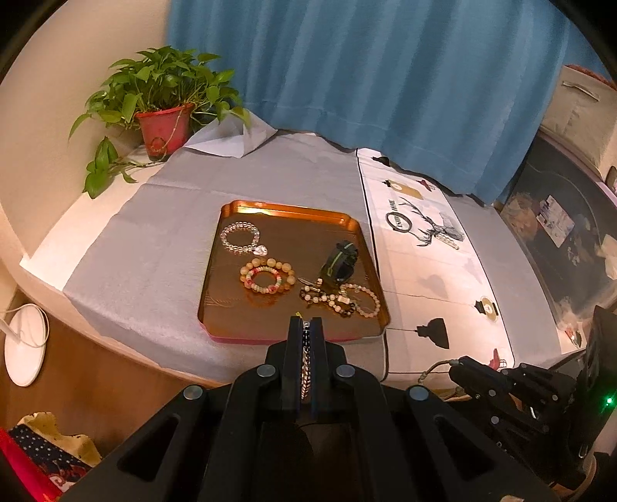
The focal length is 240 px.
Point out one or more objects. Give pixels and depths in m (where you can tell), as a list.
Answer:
- silver bead bracelet (305,367)
- copper tray (235,209): 0.407 m
- black watch (339,263): 0.313 m
- white printed runner (432,270): 0.420 m
- potted plant (162,104): 0.390 m
- blue curtain (386,77): 0.511 m

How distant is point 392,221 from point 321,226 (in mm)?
178

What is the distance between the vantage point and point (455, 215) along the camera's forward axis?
24.22 inches

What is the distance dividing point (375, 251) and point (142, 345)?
405mm

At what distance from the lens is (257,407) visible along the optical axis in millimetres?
62

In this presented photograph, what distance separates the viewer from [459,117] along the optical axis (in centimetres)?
51.2

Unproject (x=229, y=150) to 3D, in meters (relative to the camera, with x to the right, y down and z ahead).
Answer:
(-0.202, -0.291, 0.545)

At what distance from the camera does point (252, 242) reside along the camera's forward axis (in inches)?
14.47

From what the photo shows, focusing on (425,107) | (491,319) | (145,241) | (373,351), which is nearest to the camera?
(373,351)

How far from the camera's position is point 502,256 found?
1.781 ft

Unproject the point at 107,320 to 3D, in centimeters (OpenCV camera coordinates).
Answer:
(-27.9, 8.1, 23.6)

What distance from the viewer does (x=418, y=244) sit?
18.25 inches

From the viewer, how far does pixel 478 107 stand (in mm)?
460

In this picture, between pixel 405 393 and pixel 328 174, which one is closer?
pixel 405 393

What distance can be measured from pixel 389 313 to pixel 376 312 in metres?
0.03

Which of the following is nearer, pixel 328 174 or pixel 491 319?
pixel 491 319

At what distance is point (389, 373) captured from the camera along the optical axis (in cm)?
27.3

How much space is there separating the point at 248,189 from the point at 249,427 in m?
0.47
